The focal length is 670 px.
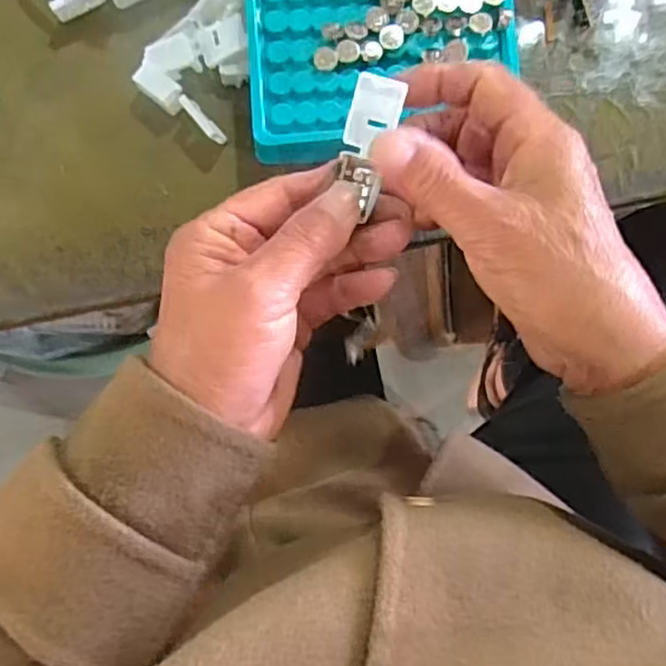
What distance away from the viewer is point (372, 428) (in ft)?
1.40

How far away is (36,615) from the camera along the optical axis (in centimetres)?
22.9

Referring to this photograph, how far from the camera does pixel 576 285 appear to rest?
0.761ft

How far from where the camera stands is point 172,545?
24.9cm

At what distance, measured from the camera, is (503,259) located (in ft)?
0.79

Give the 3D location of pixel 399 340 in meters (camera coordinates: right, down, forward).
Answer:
(0.103, 0.012, 1.034)

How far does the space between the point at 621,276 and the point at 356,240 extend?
0.10 m

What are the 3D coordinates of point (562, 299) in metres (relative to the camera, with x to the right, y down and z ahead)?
(0.080, -0.012, 0.235)

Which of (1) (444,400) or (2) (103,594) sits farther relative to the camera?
(1) (444,400)

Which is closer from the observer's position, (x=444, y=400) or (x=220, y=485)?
(x=220, y=485)

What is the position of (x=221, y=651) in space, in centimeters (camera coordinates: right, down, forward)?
(-3.2, 9.3, 19.5)

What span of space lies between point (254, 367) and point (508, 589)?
0.12 meters

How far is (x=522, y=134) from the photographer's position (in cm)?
24.9

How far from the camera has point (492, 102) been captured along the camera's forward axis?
0.856ft

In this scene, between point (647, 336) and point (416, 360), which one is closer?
point (647, 336)

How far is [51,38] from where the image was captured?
1.177ft

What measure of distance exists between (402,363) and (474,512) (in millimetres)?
796

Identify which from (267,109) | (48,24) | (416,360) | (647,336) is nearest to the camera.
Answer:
(647,336)

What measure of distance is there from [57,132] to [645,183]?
1.020 feet

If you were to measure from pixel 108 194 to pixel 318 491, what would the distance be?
20.3 cm

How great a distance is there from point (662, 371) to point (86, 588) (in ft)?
0.70

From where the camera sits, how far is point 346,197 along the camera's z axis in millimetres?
265

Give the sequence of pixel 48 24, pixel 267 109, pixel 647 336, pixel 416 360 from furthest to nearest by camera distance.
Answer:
pixel 416 360 > pixel 48 24 > pixel 267 109 > pixel 647 336
